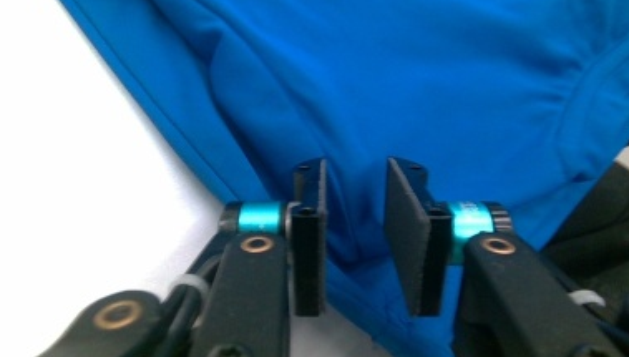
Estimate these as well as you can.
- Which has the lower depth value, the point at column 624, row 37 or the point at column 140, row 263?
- the point at column 140, row 263
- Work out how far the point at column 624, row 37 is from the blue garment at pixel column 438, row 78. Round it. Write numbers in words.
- twelve centimetres
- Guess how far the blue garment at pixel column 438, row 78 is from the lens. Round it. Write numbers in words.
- fourteen centimetres
